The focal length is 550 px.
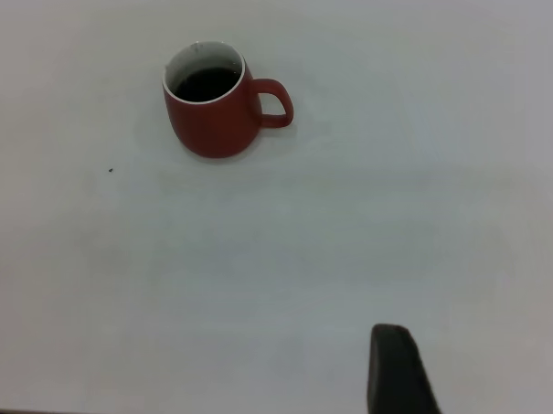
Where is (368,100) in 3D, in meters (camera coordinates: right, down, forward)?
(0.096, -0.112, 0.582)

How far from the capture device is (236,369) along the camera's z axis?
463mm

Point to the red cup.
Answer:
(213, 119)

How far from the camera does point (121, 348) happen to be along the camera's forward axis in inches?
18.83

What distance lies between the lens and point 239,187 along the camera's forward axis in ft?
1.79

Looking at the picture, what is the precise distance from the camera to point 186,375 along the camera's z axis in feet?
1.52

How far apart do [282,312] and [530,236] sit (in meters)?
0.23

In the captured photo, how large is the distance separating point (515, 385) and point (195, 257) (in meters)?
0.29

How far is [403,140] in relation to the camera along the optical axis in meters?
0.56

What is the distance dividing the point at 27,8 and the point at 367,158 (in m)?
0.46

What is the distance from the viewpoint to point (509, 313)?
1.536ft

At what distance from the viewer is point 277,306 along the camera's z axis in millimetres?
486

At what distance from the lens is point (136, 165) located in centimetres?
56.9

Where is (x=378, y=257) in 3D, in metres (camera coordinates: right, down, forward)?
(0.092, 0.045, 0.501)

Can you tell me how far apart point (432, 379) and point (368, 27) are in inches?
15.15

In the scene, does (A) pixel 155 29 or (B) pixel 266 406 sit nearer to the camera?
(B) pixel 266 406

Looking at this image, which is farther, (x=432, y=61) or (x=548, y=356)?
(x=432, y=61)
